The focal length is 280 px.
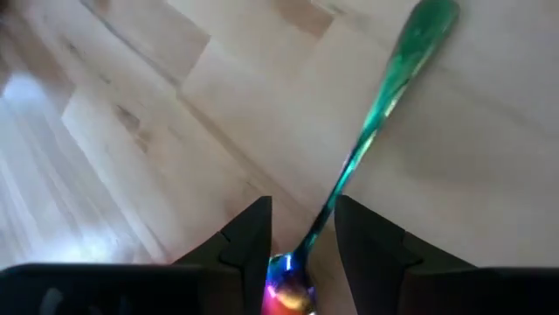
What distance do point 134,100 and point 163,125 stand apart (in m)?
0.037

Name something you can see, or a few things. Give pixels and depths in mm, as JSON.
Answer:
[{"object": "iridescent purple-green spoon", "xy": [384, 105], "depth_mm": 116}]

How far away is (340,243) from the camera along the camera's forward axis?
9.7cm

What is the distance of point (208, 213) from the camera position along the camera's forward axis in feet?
0.525

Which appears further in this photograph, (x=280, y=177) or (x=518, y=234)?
(x=280, y=177)

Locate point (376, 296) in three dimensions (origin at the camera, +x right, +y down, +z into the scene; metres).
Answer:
(0.024, 0.034, 0.071)

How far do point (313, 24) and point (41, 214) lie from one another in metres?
0.276

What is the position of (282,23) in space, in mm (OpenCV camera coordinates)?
(1, -71, 145)

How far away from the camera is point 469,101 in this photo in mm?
106

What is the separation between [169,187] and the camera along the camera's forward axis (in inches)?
6.92

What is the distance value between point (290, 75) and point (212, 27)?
0.064 meters

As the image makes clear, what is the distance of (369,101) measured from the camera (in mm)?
123

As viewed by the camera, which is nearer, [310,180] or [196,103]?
[310,180]

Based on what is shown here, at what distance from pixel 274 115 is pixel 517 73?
9.8 cm

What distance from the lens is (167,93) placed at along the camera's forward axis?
0.181 metres

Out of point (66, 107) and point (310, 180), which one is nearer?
point (310, 180)

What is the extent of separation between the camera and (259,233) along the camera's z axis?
7.4 centimetres

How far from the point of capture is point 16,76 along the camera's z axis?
0.284 m
